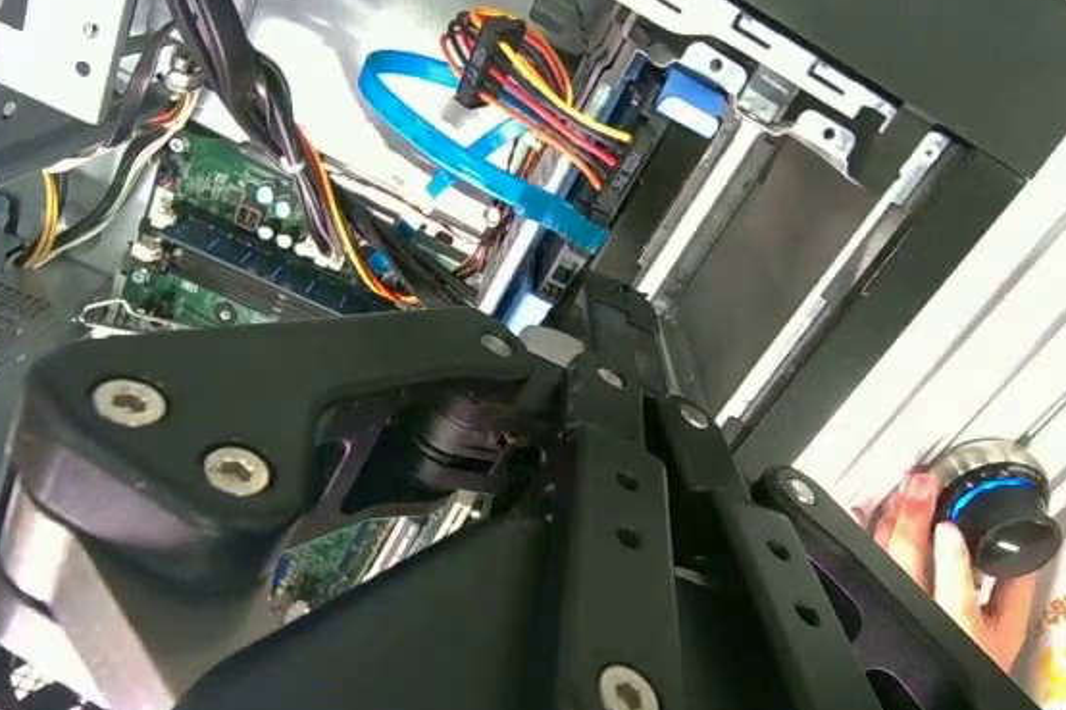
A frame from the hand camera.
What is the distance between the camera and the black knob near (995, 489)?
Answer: 41.7 cm from the camera.
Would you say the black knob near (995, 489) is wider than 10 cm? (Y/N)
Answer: N
